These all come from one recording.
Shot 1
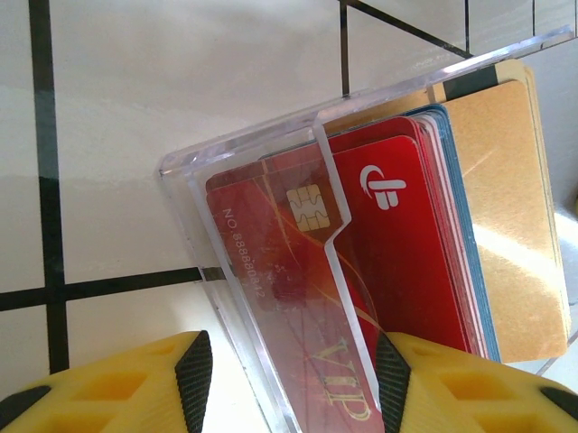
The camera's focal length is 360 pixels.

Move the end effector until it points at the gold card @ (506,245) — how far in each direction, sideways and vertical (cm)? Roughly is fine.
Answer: 6 cm right, 2 cm up
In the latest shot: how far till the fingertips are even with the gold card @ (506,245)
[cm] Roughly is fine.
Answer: ~2 cm
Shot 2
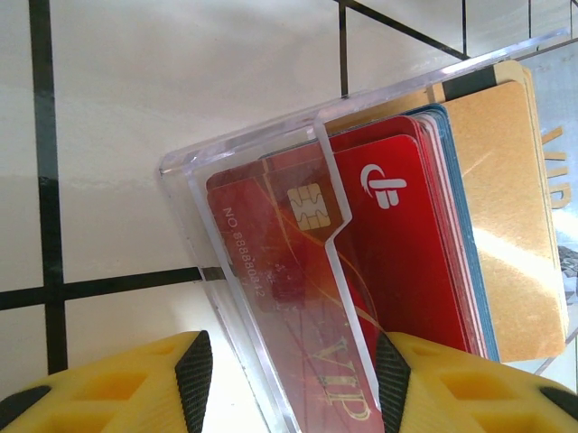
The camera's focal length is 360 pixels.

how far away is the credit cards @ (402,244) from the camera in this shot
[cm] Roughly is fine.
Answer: ~8 cm
